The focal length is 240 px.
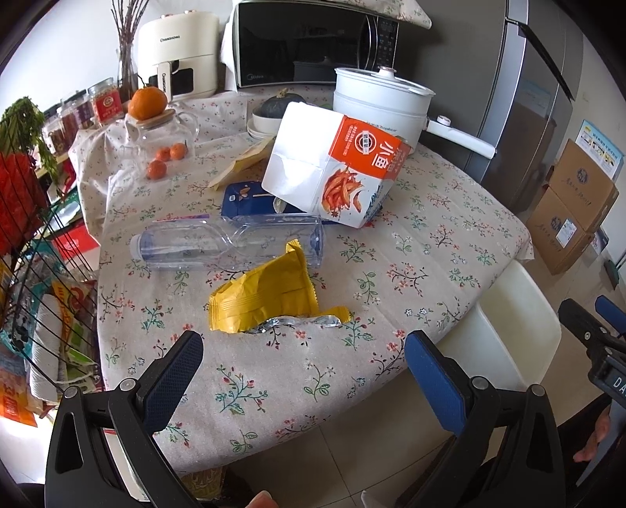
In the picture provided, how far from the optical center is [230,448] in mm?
150

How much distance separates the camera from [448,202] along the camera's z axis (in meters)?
0.39

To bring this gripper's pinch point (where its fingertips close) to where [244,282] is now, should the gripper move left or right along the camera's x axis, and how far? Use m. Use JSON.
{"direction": "left", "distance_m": 0.048}

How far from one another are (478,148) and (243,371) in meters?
0.66

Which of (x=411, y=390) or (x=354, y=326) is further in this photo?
(x=411, y=390)

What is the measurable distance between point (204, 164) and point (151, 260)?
282 millimetres

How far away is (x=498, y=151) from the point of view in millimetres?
463

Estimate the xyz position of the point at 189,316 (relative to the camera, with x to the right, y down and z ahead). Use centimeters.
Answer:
(-12.2, 5.5, 22.5)

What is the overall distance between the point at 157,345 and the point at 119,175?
0.45 m

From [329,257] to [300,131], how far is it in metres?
0.15

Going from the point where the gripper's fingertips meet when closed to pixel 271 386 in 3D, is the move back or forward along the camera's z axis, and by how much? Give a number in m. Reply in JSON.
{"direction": "forward", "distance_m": 0.058}

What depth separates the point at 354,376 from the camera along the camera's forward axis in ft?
0.65

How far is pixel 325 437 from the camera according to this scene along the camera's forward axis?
0.39 meters

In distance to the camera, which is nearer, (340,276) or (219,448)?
(219,448)

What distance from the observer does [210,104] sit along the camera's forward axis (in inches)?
18.93

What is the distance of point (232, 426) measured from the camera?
0.16 metres

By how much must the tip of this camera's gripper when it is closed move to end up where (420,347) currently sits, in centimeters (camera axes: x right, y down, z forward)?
(5.0, 0.2, -3.9)

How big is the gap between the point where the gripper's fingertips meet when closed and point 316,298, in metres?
0.12

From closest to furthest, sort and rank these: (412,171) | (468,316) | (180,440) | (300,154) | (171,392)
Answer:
(171,392)
(180,440)
(300,154)
(468,316)
(412,171)

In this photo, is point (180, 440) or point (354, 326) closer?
point (180, 440)

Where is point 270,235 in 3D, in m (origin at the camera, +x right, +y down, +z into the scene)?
(-0.035, -0.028, 0.238)

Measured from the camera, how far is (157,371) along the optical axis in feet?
0.23

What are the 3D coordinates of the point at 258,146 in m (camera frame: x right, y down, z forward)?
(-0.078, -0.190, 0.351)

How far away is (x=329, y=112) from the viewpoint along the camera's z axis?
0.21m

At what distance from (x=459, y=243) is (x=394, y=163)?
17.1 cm

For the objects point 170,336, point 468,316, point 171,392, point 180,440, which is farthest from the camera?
point 468,316

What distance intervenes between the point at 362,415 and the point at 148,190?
0.62m
